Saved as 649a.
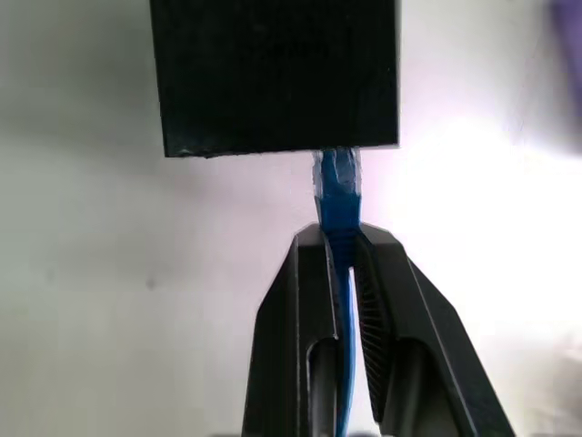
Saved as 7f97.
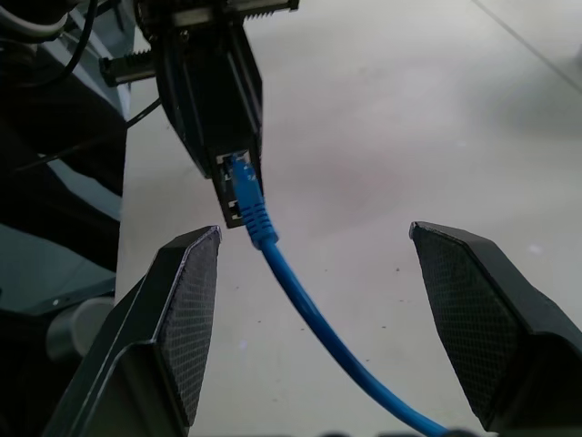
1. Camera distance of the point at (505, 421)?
66 mm
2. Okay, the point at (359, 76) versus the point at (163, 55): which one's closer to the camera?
the point at (163, 55)
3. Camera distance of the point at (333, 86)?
328 mm
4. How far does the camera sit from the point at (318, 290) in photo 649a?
67 mm
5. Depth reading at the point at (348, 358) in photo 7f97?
92 mm
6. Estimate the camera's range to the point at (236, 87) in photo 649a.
63 mm
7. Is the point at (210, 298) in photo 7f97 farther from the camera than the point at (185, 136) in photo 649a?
yes
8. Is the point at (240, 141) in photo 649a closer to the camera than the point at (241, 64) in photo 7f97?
yes
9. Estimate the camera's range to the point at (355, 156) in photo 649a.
87 mm
